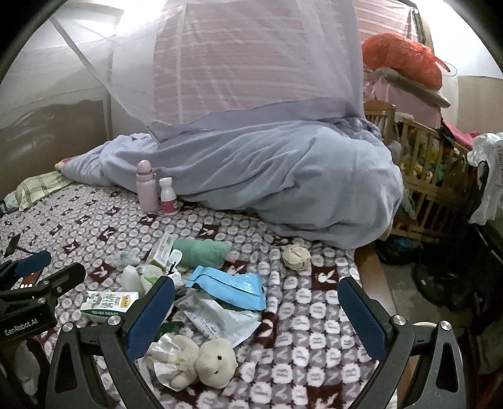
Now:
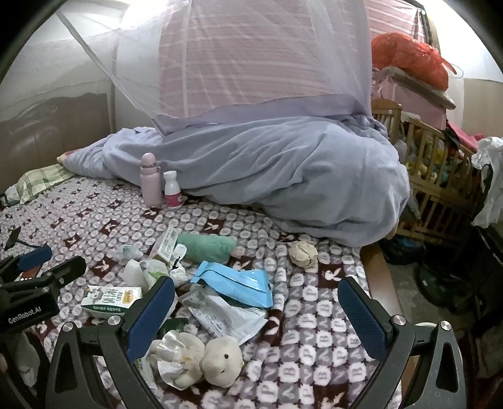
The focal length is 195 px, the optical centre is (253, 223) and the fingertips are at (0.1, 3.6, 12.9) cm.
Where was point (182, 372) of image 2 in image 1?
[177, 374]
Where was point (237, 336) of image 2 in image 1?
[230, 338]
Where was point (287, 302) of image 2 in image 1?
[281, 305]
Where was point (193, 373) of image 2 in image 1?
[188, 374]
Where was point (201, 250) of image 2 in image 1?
[195, 255]
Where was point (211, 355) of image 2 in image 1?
[204, 356]
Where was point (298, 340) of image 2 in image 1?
[291, 342]
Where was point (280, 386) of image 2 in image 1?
[273, 387]
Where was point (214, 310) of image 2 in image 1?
[208, 313]
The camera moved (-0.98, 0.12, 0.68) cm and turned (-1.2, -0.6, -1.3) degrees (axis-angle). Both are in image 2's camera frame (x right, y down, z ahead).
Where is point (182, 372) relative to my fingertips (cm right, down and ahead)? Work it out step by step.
Match in image 1: (177, 374)
Lens distortion: too large to triangulate
Depth ≈ 15.5 cm
Right of the camera ≈ -7.7 cm
Down from the camera ≈ 16.3 cm
From the fingertips = (right, down, depth) - fingertips = (-7.7, 16.3, 15.5) - (0.1, 3.6, 12.9) = (-7.8, 12.7, 2.6) cm
Between the fingers? no
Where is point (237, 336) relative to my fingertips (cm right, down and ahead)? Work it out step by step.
Match in image 1: (230, 338)
Lens distortion: too large to triangulate
Depth ≈ 21.7 cm
Right of the camera ≈ -2.0 cm
Down from the camera ≈ 14.3 cm
From the fingertips = (right, down, depth) - fingertips = (-2.0, 14.3, 21.7) - (0.1, 3.6, 12.9) = (-2.1, 10.7, 8.8) cm
Between the fingers? no
